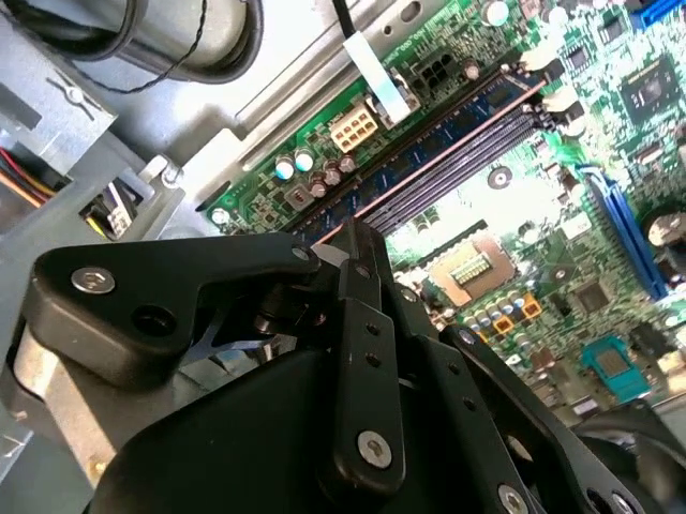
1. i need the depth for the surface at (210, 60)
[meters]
0.19
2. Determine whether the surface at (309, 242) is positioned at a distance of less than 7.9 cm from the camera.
No.
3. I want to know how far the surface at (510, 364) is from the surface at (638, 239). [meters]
0.11
